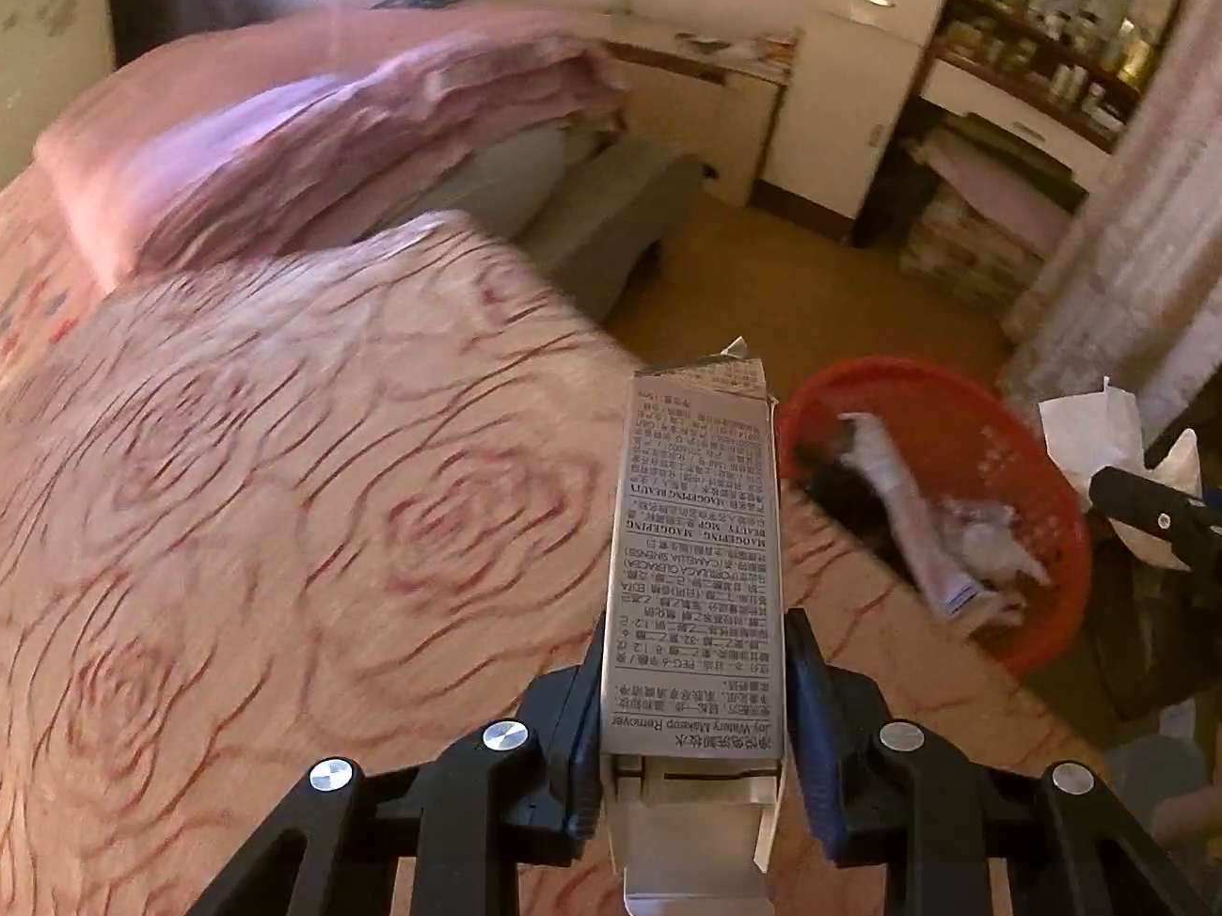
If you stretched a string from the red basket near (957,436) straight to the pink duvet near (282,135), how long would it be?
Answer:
68.9 cm.
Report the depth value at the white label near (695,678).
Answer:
9.2 cm.
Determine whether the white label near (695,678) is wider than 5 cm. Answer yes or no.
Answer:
No.
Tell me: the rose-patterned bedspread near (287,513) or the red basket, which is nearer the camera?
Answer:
The rose-patterned bedspread.
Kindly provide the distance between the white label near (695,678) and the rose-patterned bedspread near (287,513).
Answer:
16.6 cm.
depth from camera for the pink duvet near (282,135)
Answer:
40.1 cm.
